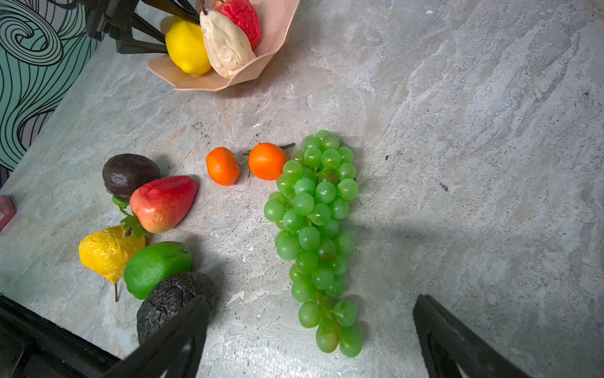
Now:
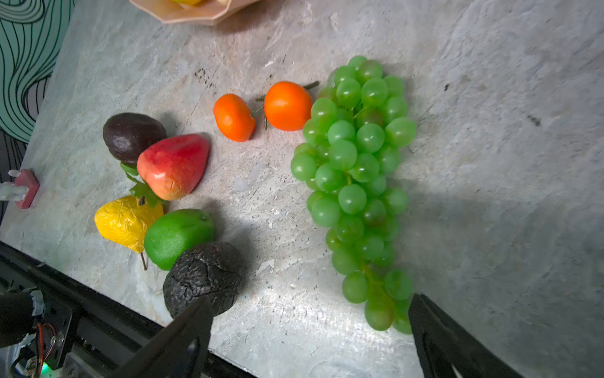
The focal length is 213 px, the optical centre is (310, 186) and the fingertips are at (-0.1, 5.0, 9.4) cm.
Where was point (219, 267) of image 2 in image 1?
[193, 294]
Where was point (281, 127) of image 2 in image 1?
[261, 177]
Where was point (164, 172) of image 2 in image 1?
[155, 207]
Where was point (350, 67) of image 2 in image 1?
[316, 138]
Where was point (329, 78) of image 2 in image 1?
[302, 142]
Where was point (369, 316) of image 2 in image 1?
[319, 340]
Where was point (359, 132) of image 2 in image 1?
[317, 187]
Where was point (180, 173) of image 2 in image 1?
[168, 209]
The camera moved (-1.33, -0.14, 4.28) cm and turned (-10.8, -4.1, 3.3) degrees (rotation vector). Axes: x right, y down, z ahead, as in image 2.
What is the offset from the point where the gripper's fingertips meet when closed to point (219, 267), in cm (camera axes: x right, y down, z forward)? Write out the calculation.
In image 1: (193, 294)
Lens distortion: small, but non-square pixels can throw off triangulation
Depth by eye ≈ 16.4 cm
Right of the camera ≈ -7.1 cm
Down from the camera ≈ 5.9 cm
From the fingertips = (right, down, depth) - fingertips = (-7.1, 5.9, 16.4) - (-0.1, 5.0, 9.4) = (-7.0, 0.9, 7.0) cm
Between the fingers? no
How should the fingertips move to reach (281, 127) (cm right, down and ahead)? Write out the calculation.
In image 1: (261, 177)
Lens distortion: small, but non-square pixels can throw off triangulation
Depth by eye ≈ 19.4 cm
Right of the camera ≈ -2.6 cm
Down from the camera ≈ -5.0 cm
From the fingertips = (right, down, depth) - fingertips = (-2.6, -5.0, 19.4) - (-0.1, 5.0, 9.4) = (-2.5, -10.0, 10.0) cm
Between the fingers? no
